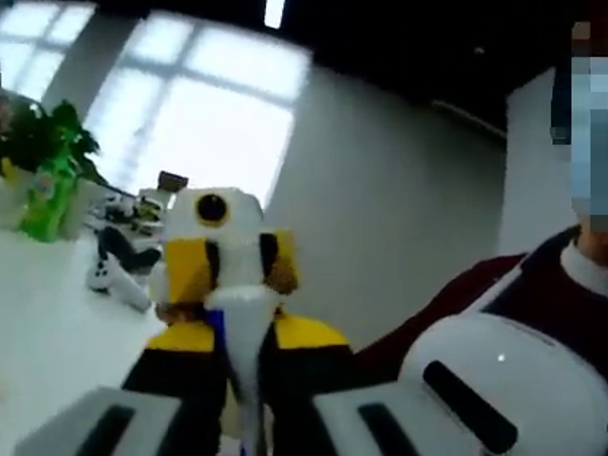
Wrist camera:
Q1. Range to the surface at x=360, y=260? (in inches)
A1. Around 96.1 in.

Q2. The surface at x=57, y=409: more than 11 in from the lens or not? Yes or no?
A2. No

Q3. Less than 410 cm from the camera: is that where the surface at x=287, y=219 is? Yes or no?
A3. Yes

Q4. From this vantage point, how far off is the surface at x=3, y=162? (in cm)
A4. 48.7 cm, roughly.

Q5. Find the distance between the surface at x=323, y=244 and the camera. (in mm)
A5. The camera is 2390 mm from the surface at x=323, y=244.

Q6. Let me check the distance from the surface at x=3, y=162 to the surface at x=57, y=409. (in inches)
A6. It comes to 29.1 in.

